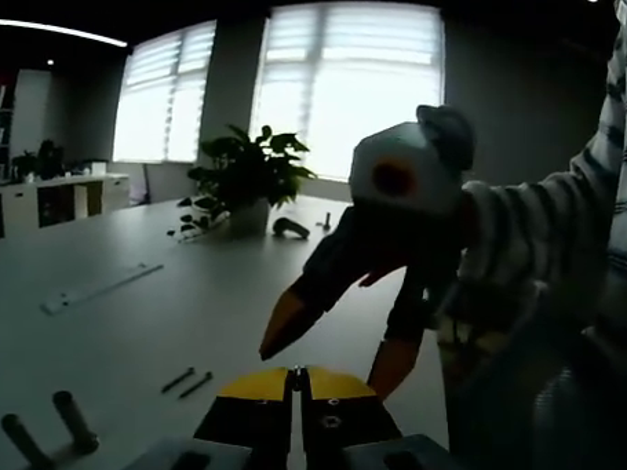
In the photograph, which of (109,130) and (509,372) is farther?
(109,130)

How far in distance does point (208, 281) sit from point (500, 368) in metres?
0.519

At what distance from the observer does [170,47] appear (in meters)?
2.868

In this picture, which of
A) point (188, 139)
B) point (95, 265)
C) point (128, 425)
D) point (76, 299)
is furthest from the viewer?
point (188, 139)

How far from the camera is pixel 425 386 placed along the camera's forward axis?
1.071ft

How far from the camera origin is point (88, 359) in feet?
0.858

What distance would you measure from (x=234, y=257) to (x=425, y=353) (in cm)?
50.0

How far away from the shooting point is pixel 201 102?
9.125 ft

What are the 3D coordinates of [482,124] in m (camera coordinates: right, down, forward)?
(1.469, -0.945, 2.088)

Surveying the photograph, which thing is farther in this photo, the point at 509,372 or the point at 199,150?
the point at 199,150

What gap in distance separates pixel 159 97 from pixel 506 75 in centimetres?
384.7

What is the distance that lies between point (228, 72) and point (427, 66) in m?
1.971

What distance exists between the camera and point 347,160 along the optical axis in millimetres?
2532

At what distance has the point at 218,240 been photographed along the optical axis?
0.835m

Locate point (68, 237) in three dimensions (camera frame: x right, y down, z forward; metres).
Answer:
(-0.723, 0.003, 0.643)

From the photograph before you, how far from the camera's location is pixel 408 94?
2262mm

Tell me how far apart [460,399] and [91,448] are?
405 millimetres

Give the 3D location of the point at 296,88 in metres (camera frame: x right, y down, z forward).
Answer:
(-0.136, -1.378, 2.519)

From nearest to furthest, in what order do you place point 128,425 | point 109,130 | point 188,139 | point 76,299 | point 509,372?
point 128,425, point 509,372, point 76,299, point 188,139, point 109,130

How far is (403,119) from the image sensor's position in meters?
2.326

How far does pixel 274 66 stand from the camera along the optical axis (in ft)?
8.308

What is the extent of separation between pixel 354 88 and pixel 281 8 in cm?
125.1

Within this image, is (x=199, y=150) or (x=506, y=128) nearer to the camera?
(x=506, y=128)
